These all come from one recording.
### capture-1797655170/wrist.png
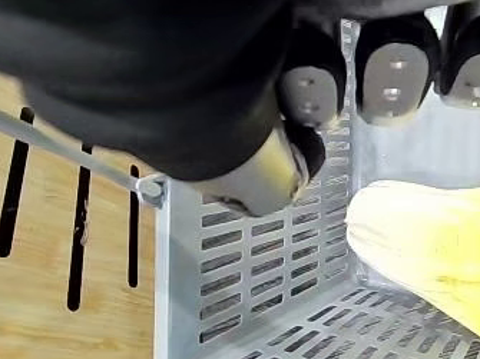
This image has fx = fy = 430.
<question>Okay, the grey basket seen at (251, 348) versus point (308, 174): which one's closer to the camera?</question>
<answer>I'd say point (308, 174).</answer>
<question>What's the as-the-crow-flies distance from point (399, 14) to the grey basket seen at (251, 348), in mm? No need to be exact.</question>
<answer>Approximately 263 mm.</answer>
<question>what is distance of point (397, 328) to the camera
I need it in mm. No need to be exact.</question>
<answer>The depth is 297 mm.</answer>
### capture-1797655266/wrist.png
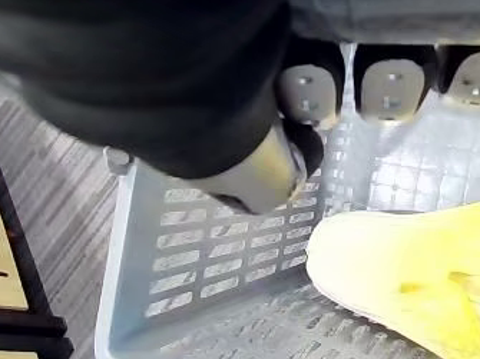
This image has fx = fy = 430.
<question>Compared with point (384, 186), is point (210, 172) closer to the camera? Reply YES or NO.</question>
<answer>YES.</answer>
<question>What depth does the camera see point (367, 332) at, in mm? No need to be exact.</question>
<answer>Approximately 297 mm.</answer>
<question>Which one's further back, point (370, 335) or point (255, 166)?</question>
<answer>Looks like point (370, 335).</answer>
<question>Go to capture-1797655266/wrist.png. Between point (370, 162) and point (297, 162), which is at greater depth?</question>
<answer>Point (370, 162), I'd say.</answer>
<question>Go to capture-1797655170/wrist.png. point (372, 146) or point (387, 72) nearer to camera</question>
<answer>Going with point (387, 72).</answer>
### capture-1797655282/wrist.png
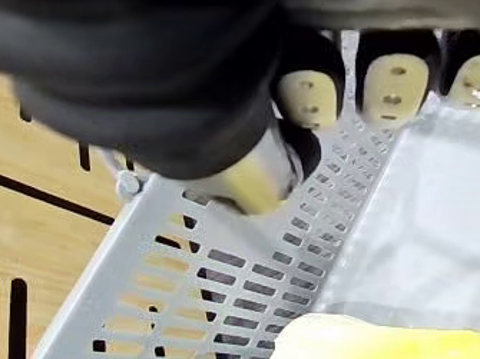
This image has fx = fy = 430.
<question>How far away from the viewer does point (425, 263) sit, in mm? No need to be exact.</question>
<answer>The camera is 314 mm from point (425, 263).</answer>
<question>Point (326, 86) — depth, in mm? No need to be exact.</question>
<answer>Somewhere near 88 mm.</answer>
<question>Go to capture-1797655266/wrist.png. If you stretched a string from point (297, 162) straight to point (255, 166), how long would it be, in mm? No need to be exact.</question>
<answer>Roughly 20 mm in a straight line.</answer>
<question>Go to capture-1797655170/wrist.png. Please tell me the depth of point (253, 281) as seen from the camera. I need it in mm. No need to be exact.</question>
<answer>About 308 mm.</answer>
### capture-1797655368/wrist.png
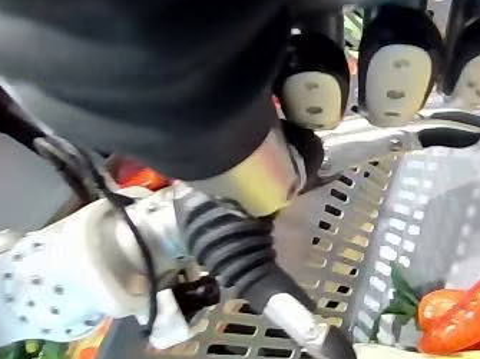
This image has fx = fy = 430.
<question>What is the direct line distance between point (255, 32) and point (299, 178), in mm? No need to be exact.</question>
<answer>Close to 54 mm.</answer>
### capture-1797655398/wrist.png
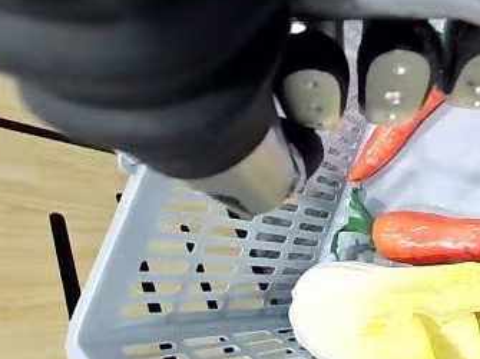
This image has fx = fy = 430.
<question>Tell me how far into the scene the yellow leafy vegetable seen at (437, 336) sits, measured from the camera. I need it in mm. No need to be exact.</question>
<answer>236 mm, roughly.</answer>
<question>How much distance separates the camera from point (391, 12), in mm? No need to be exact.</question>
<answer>It's 62 mm away.</answer>
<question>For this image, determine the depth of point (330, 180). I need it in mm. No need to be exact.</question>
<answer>347 mm or so.</answer>
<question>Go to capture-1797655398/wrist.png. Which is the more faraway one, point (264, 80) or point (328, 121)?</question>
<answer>Point (328, 121) is more distant.</answer>
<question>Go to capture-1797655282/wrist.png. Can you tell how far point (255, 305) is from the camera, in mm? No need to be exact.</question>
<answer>About 306 mm.</answer>
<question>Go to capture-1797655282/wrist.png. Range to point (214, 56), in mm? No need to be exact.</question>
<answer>That's 60 mm.</answer>
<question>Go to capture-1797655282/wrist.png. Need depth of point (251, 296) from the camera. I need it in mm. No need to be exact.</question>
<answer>That's 301 mm.</answer>
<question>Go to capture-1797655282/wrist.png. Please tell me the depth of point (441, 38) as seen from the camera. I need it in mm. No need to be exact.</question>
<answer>Close to 85 mm.</answer>
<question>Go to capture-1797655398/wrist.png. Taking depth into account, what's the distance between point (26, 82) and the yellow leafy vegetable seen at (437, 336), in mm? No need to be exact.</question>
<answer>It's about 243 mm.</answer>
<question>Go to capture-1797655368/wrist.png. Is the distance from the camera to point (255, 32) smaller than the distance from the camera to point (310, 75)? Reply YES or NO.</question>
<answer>YES.</answer>
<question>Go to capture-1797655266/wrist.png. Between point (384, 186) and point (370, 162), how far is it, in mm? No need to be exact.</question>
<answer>Straight line: 27 mm.</answer>
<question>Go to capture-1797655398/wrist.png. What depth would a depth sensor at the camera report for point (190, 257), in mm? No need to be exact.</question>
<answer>303 mm, roughly.</answer>
